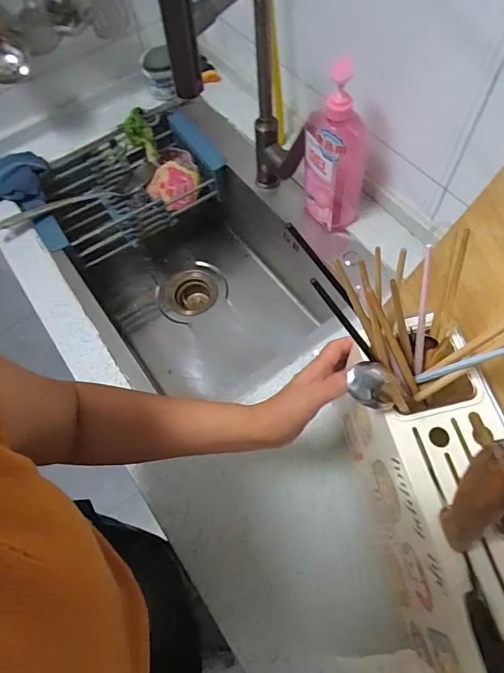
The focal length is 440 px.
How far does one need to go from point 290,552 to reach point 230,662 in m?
0.787

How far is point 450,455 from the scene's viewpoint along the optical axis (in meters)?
0.369

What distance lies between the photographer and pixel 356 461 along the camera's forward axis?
0.535 meters

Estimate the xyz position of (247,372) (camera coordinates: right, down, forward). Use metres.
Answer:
(-0.009, 0.073, 0.896)

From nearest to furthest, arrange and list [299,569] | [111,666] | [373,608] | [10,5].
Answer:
[111,666]
[373,608]
[299,569]
[10,5]

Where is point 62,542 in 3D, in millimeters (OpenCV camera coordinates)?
(-121, 132, 283)

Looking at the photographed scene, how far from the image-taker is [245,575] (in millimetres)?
542

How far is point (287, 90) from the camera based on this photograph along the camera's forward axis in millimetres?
859

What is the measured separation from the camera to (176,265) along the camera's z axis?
1.011 meters

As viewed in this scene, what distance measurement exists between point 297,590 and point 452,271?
0.404 metres

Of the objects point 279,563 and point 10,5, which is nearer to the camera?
point 279,563

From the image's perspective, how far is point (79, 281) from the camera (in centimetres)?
74.3

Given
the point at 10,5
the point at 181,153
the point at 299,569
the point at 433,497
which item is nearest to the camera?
the point at 433,497

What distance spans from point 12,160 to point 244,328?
545mm

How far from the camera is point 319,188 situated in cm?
71.0

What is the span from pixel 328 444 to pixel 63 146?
0.784 metres

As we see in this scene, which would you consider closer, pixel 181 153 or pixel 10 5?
pixel 10 5

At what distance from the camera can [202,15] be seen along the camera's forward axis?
1.582 feet

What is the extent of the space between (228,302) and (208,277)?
0.085 meters

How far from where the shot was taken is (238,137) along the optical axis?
913 millimetres

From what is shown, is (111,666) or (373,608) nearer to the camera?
(111,666)

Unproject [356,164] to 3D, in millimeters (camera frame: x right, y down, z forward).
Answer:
(166, -271, 699)

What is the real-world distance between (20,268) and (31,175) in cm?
19.2
